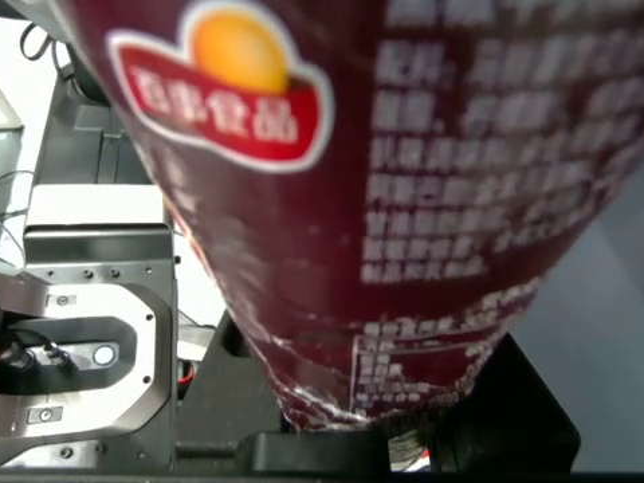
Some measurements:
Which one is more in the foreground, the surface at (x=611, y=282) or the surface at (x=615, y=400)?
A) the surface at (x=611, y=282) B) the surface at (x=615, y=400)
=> B) the surface at (x=615, y=400)
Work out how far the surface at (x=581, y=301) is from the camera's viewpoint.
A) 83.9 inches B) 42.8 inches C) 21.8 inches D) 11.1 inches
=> D) 11.1 inches
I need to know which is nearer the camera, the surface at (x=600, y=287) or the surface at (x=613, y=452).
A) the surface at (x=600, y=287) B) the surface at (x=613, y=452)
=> B) the surface at (x=613, y=452)
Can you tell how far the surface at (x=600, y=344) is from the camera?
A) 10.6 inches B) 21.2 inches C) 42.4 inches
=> A) 10.6 inches
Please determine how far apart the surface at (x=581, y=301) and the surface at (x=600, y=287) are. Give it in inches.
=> 0.8 inches
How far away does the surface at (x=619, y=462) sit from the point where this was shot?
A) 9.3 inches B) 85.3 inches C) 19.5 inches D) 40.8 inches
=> A) 9.3 inches
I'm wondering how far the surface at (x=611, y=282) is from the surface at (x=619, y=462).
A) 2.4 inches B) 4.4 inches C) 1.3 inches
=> B) 4.4 inches
